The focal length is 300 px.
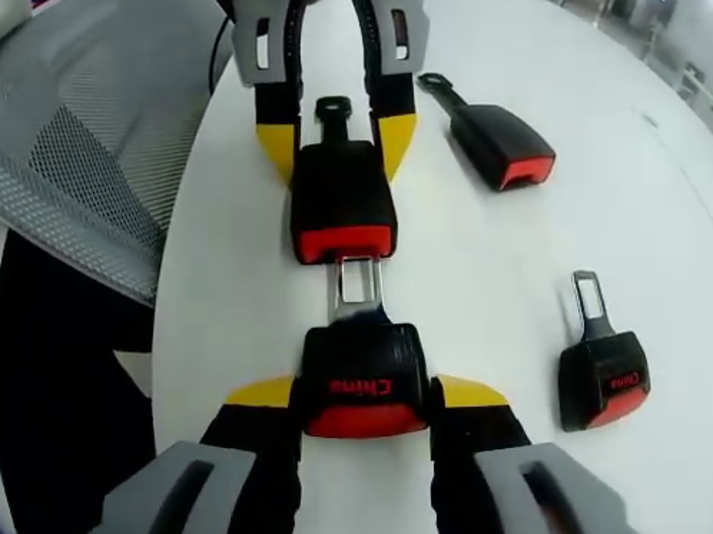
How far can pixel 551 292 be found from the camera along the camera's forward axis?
5.97 inches

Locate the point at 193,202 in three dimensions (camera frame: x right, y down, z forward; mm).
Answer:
(-109, -42, 180)

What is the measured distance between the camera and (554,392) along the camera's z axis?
12.3 centimetres

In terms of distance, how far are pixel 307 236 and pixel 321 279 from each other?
0.084 ft

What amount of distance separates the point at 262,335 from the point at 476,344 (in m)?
0.104

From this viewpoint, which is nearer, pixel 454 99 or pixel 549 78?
pixel 454 99

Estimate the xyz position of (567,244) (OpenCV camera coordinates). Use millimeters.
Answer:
(142, -14, 168)

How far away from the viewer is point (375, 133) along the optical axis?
0.155 m

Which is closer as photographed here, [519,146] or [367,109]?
[519,146]

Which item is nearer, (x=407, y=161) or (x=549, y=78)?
(x=407, y=161)

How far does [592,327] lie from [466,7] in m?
0.676

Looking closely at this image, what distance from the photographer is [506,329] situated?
142 millimetres

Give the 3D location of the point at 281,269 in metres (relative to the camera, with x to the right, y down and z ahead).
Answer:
(-0.040, 0.002, 0.157)

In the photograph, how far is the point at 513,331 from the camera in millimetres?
141

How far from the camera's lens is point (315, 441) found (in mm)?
116

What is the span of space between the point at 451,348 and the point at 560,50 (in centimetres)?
58.0

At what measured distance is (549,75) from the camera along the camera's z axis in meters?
0.292

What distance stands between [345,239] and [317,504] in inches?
4.89

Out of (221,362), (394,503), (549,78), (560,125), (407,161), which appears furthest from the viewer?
(549,78)

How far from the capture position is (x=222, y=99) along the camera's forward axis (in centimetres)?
24.3

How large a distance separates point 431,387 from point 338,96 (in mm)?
219

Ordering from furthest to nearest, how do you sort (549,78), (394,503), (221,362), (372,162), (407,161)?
(549,78), (407,161), (372,162), (221,362), (394,503)

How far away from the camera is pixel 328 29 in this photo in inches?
13.39
